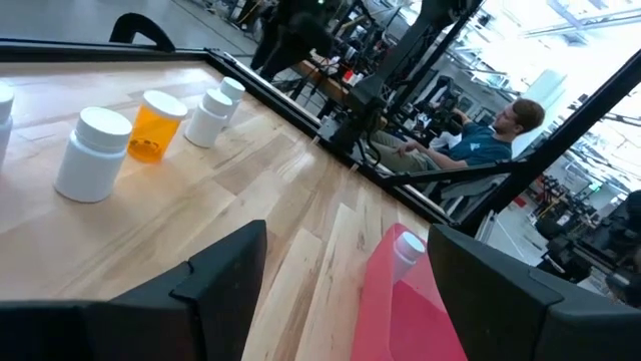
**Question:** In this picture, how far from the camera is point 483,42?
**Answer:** About 453.9 cm from the camera.

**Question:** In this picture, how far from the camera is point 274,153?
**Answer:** About 56.5 cm from the camera.

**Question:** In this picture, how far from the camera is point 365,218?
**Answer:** About 57.6 cm from the camera.

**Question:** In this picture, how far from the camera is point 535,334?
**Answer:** About 6.2 cm from the camera.

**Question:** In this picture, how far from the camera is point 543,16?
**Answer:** About 424.7 cm from the camera.

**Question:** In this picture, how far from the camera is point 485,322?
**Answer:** About 7.7 cm from the camera.

